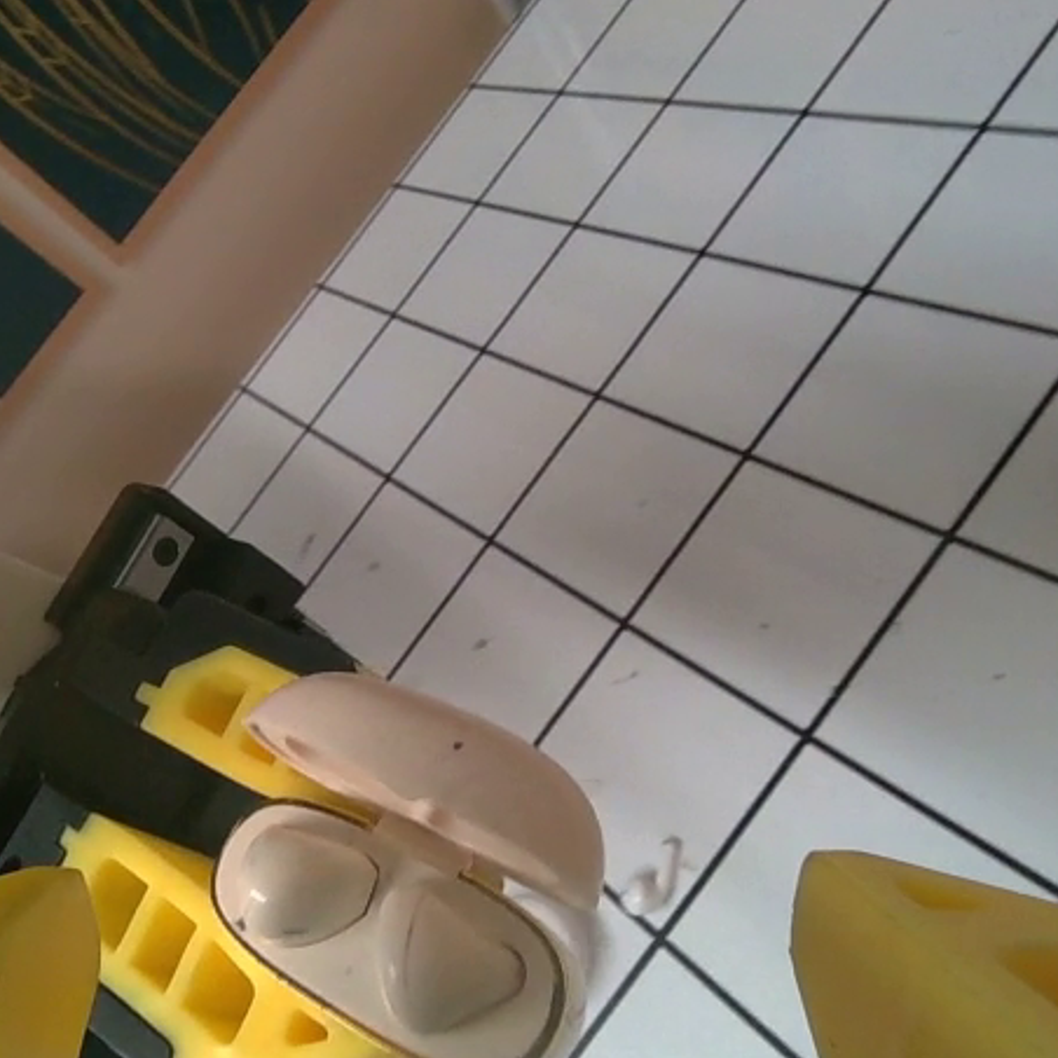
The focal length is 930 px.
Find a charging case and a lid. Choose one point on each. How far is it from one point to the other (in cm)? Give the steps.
Charging case: at (375, 907), depth ≈ 11.7 cm
Lid: at (406, 754), depth ≈ 11.3 cm
Difference in the image plane ≈ 2.1 cm
Depth difference = 11.7 - 11.3 = 0.4 cm
Distance = √(difference in the image plane² + depth difference²) = √(2.1² + 0.4²) = 2.1 cm
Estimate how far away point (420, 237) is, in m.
0.677
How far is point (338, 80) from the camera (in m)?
0.743
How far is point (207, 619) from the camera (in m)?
0.160
